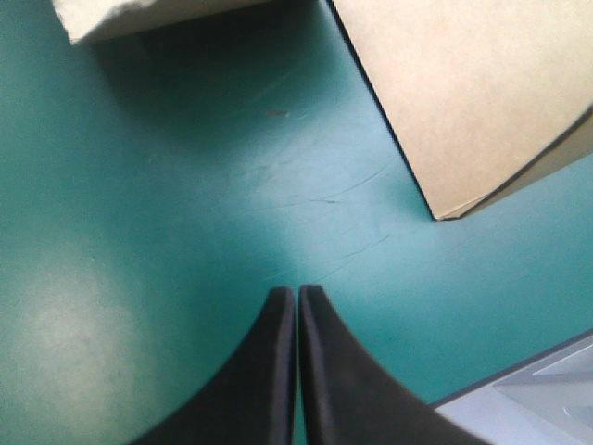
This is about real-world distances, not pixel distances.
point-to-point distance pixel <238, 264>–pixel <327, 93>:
7.7 centimetres
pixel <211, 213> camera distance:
17.9 centimetres
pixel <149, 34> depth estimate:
18.1 centimetres
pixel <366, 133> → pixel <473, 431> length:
12.5 centimetres
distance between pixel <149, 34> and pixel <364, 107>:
9.0 centimetres
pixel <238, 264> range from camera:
17.9 centimetres
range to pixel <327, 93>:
18.6 centimetres
